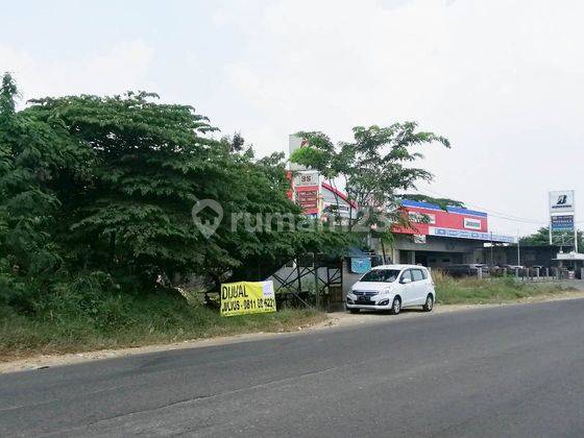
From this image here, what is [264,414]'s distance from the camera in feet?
23.1

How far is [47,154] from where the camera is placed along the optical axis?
14.8 m

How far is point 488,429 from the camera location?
21.0ft

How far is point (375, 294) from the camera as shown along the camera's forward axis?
72.0 ft

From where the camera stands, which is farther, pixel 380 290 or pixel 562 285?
pixel 562 285

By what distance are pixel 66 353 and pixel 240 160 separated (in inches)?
424

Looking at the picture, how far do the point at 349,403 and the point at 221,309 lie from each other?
10.9 m

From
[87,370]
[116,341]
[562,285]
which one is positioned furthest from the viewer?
[562,285]

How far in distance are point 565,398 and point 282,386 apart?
3585 millimetres

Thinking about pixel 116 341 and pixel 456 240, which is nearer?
pixel 116 341

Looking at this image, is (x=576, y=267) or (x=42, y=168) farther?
(x=576, y=267)

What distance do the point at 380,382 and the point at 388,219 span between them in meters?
17.6

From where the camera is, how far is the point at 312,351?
12.2 metres

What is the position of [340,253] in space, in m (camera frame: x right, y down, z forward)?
(1.76, 1.27, 23.10)

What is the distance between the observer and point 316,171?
2553 cm

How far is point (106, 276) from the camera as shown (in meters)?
15.4

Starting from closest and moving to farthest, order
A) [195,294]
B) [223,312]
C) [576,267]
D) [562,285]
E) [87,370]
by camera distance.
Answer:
[87,370]
[223,312]
[195,294]
[562,285]
[576,267]

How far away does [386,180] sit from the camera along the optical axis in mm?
25803

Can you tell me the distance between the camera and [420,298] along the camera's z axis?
937 inches

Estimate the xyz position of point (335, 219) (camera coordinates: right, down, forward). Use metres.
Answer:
(1.78, 0.02, 26.14)

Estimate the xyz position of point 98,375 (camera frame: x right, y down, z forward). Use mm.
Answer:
(-2998, 2432, 9862)

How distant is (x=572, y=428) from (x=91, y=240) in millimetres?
12669

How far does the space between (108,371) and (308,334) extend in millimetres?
6815
